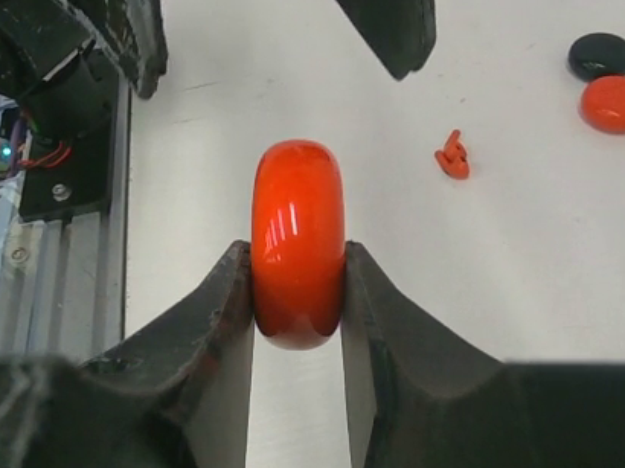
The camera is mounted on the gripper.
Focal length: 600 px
(1) Moving forward 60 cm along where it's aimed, does the hand stay short of the round black disc @ (599, 54)?
Solution: no
(2) How far is the red disc @ (298, 194) from my fingertips in centimetres? Digits only.
Solution: 3.0
(3) Lateral offset direction of the round black disc @ (599, 54) relative to the TCP: left or right?
Solution: right
